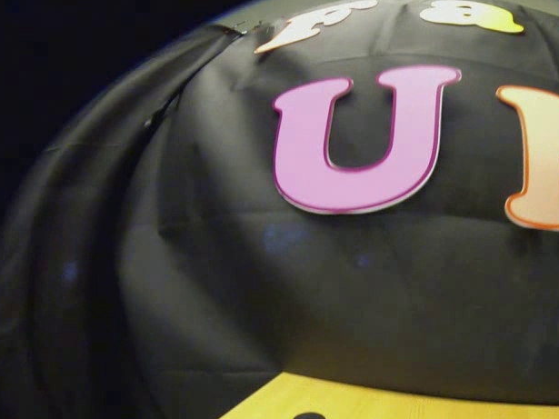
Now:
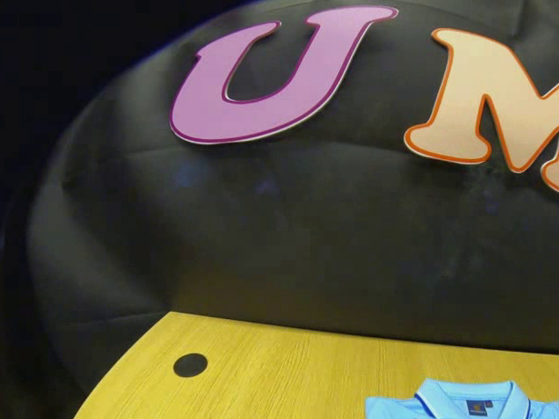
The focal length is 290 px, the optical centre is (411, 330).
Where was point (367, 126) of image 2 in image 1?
[469, 198]
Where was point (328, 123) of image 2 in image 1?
[432, 193]
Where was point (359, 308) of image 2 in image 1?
[474, 372]
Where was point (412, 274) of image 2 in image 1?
[523, 338]
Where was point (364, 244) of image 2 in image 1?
[478, 312]
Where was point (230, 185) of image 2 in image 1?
[346, 256]
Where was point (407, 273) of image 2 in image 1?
[519, 337]
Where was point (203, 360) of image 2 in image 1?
[321, 418]
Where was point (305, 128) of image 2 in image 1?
[413, 199]
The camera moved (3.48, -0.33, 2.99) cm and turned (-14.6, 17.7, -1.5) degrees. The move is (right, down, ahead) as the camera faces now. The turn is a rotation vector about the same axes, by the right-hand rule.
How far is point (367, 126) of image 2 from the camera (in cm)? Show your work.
Same point in image 1: (469, 198)
Lens distortion: too large to triangulate
Depth ≈ 25.6 cm
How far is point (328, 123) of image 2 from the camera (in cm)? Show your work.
Same point in image 1: (432, 193)
Lens distortion: too large to triangulate
Depth ≈ 24.5 cm
